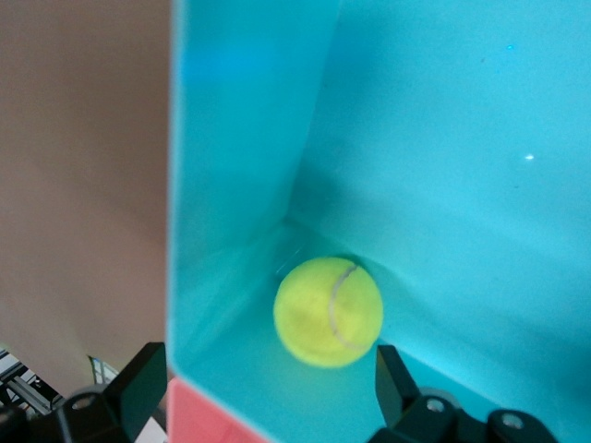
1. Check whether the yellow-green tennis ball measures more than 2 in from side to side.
Yes.
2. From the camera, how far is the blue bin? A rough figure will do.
Approx. 7 in.
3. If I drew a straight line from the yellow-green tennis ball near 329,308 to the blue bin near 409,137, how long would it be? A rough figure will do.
Approx. 4 in.
